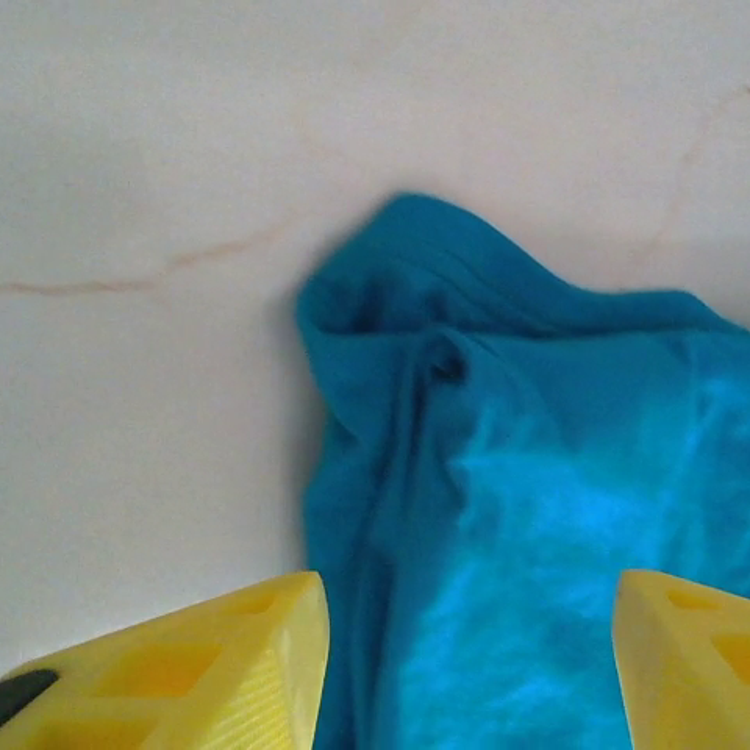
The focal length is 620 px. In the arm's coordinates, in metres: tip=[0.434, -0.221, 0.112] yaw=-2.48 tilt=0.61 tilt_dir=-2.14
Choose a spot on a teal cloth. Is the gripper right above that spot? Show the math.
Teal cloth: at (538, 436)
Where the gripper would land: (289, 435)
Error right in the image ≈ 0.048 m
Error up in the image ≈ 0.005 m
Image right, in the arm's axes = (cos(yaw), sin(yaw)) = (cos(-2.48), sin(-2.48)) = (-0.789, -0.614)
Image up, in the arm's axes = (-sin(yaw), cos(yaw)) = (0.614, -0.789)
Move = error right × image right + error up × image up = 0.048 × (-0.789, -0.614) + 0.005 × (0.614, -0.789) = (-0.035, -0.033) m
Goal = tip + move = (0.434, -0.221) + (-0.035, -0.033) = (0.399, -0.254) m
Distance to move = √((-0.035)² + (-0.033)²) = 0.048 m
Lined up (within 0.02 m)? 0.048 ≥ 0.02, so no
